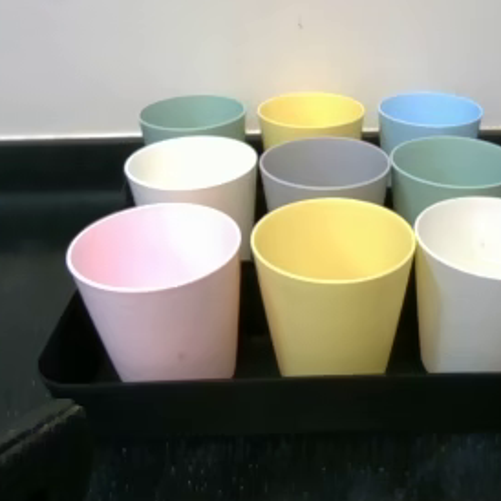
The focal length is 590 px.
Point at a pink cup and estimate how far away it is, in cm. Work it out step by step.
Pixel: (152, 258)
Edge pixels: (153, 205), (153, 379)
Apparent span = 379 - 205 = 174 px
True span: about 8.6 cm
Depth = focal length * true span / apparent span = 590 * 8.6 / 174 = 29.2 cm
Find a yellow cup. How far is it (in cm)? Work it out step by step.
Pixel: (330, 244)
Edge pixels: (331, 198), (336, 373)
Apparent span = sqrt((336 - 331)^2 + (373 - 198)^2) = 175 px
True span: about 9.0 cm
Depth = focal length * true span / apparent span = 590 * 9.0 / 175 = 30.3 cm
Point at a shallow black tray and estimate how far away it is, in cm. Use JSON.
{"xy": [262, 403], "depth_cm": 27.8}
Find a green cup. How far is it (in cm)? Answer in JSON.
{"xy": [448, 167], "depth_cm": 39.8}
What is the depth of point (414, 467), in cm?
27.5
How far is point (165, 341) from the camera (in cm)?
26.3
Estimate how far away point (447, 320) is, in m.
0.280
